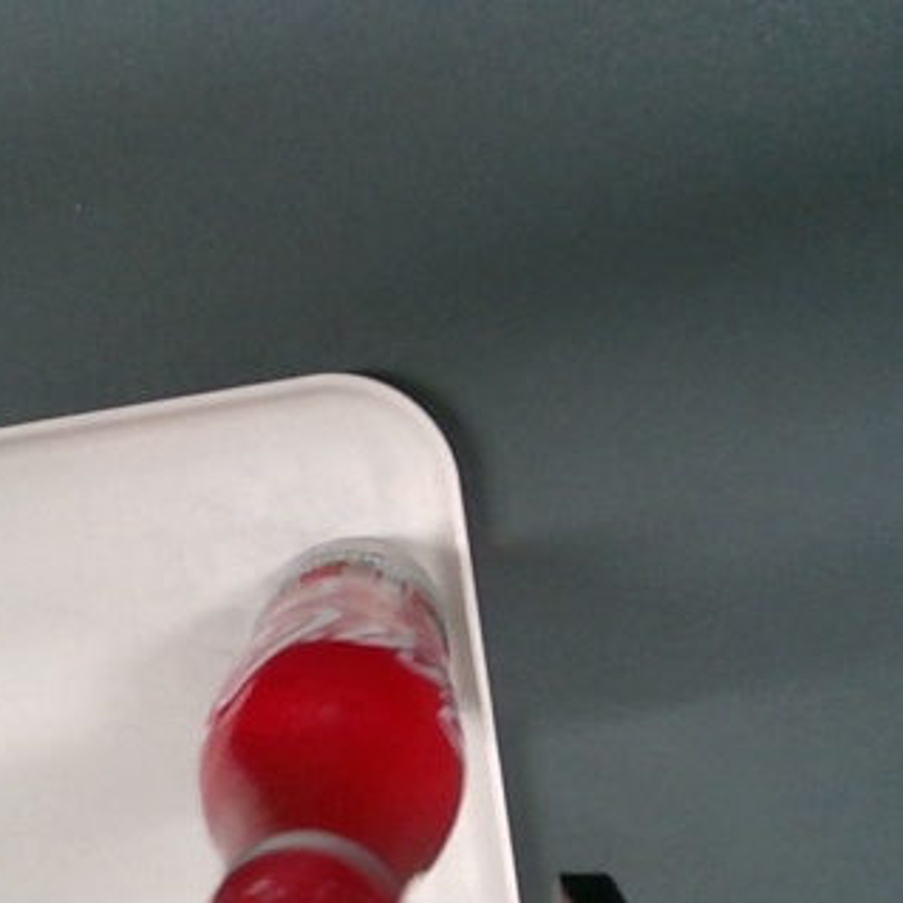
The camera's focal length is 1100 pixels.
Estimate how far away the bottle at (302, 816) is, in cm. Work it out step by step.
Real size ~ 4.5 cm
Edges: (206, 814), (452, 821)
Size in pixels = sqrt((452 - 206)**2 + (821 - 814)**2) = 246 px
Distance from the camera = focal length * real size / size in pixels = 1100 * 4.5 / 246 = 20.1 cm
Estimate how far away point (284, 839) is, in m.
0.15
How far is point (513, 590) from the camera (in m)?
0.31
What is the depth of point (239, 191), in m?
0.30
